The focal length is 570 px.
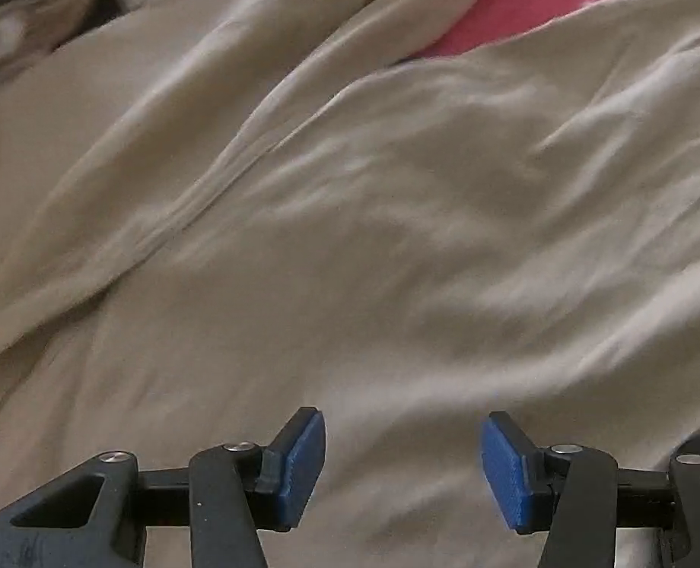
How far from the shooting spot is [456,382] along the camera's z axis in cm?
19.9

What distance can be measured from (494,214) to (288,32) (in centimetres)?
13.3

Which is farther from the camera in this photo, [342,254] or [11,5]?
[11,5]

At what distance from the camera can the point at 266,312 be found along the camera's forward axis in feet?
0.70

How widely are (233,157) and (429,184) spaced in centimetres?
8.3

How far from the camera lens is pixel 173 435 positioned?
199mm

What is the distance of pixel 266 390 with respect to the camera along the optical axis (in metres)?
0.20

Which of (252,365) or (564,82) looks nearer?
(252,365)

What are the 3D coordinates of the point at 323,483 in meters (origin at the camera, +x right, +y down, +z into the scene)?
(-0.010, 0.068, 0.189)

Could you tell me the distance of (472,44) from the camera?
0.932ft

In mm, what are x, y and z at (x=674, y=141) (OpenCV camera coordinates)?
(157, -71, 240)

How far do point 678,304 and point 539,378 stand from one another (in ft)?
0.22

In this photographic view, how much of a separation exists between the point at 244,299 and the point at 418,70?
0.405 feet

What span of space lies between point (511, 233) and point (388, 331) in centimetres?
6.5

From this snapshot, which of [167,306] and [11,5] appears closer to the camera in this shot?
[167,306]

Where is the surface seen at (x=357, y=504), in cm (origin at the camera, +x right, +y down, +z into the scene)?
(0.1, 7.5, 18.5)

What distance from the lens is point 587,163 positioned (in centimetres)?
23.6

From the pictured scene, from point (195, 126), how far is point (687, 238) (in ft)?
0.74

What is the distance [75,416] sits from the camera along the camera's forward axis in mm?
208

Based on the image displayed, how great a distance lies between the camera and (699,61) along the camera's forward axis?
26.1 centimetres

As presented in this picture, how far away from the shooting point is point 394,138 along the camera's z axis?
231mm
